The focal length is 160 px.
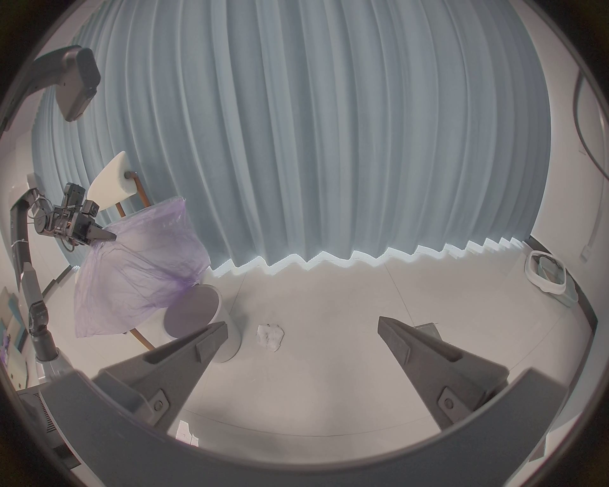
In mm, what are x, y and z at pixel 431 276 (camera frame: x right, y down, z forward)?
(676, 171, 733)

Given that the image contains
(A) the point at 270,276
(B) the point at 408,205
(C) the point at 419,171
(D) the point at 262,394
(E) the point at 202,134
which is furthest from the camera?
(A) the point at 270,276

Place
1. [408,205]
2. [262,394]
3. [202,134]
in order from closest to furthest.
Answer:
[262,394], [202,134], [408,205]

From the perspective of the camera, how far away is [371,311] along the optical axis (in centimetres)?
63.5

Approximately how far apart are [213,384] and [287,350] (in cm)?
30.1

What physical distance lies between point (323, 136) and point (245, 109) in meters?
0.328

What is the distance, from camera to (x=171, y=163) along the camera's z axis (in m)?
0.595

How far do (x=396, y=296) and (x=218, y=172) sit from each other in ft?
3.234

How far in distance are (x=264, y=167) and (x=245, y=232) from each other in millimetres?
374

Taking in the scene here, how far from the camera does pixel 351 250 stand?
0.870 metres

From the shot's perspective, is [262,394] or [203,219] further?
[203,219]

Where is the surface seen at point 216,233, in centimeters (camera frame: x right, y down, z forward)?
(-51.1, -6.1, 89.9)

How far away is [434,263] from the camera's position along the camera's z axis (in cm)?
80.4

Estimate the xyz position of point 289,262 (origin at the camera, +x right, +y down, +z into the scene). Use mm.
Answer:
(-88, 108, 983)

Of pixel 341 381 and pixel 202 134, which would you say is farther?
pixel 202 134

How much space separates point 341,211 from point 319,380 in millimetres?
674

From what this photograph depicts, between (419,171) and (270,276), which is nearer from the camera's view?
(419,171)

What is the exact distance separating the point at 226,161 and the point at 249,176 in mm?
170

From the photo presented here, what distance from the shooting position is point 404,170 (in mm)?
638

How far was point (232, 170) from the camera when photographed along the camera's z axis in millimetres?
705

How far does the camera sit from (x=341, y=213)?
75.2 centimetres

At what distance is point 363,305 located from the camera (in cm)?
66.6

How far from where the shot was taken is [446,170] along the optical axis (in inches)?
23.60
